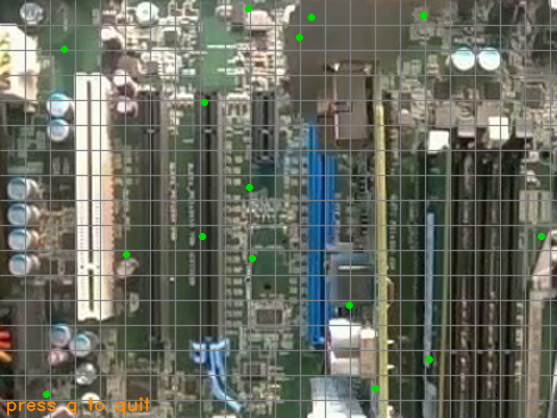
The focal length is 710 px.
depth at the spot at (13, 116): 268 millimeters
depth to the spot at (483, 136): 253 millimeters
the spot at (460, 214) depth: 258 millimeters
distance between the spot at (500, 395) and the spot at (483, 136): 95 millimeters
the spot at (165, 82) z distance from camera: 268 millimeters
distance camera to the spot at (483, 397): 256 millimeters
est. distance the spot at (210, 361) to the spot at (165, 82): 103 millimeters
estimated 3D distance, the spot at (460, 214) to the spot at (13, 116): 167 millimeters
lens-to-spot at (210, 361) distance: 253 millimeters
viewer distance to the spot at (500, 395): 255 millimeters
